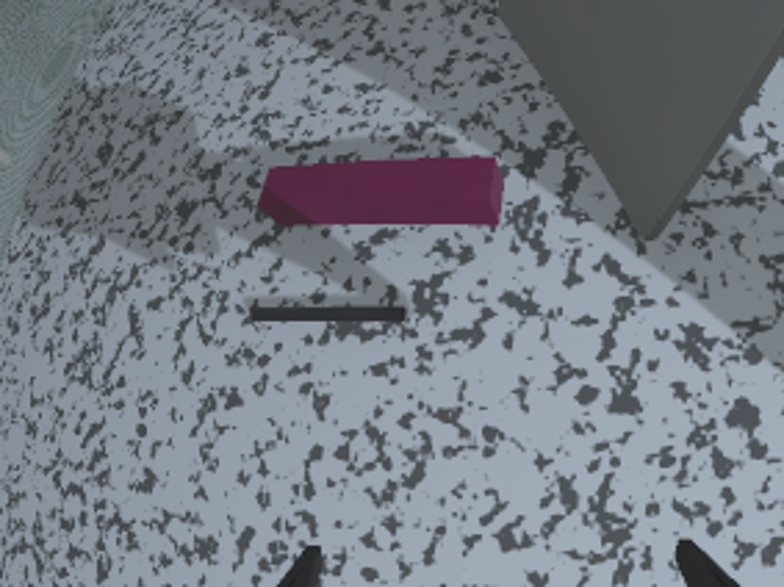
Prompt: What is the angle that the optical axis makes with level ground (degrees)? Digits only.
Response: 60

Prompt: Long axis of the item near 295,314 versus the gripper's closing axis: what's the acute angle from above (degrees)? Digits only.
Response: 5

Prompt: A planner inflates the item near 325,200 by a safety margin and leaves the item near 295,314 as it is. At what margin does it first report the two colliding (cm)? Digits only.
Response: 4.1

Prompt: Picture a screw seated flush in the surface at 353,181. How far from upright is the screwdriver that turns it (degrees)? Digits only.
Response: 0

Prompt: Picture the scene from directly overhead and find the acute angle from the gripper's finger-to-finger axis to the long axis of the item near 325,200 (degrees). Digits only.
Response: 8

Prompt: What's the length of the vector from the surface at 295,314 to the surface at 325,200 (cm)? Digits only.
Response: 5.3

